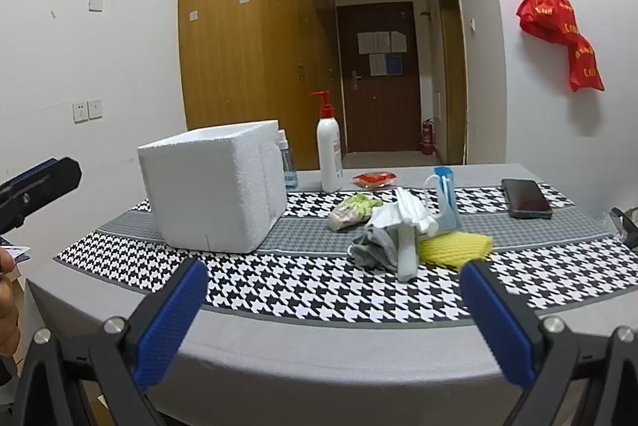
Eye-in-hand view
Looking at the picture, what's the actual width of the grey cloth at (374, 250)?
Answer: approximately 0.055m
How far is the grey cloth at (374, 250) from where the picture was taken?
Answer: approximately 0.339m
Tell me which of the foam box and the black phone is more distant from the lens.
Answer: the black phone
